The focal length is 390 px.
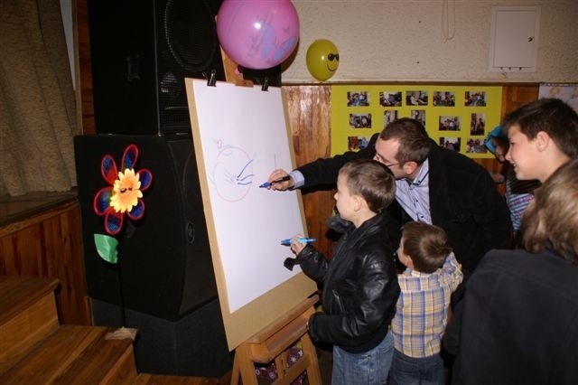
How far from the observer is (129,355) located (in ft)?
4.95

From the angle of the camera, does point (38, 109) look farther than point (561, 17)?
No

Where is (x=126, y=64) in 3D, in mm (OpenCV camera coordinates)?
(-690, -544, 1660)

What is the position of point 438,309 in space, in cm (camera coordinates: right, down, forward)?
(63, 50, 165)

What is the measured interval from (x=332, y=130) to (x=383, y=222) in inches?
62.2

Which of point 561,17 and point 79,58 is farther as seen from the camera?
point 561,17

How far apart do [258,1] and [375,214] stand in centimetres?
98

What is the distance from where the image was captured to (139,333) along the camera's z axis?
5.87 feet

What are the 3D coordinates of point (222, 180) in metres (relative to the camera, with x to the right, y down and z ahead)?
(-0.26, -0.05, 1.54)

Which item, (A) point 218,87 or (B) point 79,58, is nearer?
(A) point 218,87

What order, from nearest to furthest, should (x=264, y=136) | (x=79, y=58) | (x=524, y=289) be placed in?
1. (x=524, y=289)
2. (x=264, y=136)
3. (x=79, y=58)

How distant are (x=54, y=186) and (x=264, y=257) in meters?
1.30

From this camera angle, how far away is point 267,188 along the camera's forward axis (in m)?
1.80

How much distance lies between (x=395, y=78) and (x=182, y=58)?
5.83 ft

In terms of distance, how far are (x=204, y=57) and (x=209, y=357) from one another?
1419 mm

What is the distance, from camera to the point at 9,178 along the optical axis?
200 cm

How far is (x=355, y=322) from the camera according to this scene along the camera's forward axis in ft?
4.43

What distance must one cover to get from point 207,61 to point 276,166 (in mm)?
581

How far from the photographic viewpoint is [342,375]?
1577 mm

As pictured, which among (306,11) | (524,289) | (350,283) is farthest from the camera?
(306,11)

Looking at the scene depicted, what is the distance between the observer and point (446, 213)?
76.0 inches

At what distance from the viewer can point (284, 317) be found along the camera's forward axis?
66.5 inches

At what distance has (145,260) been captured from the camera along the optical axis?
1.70 metres
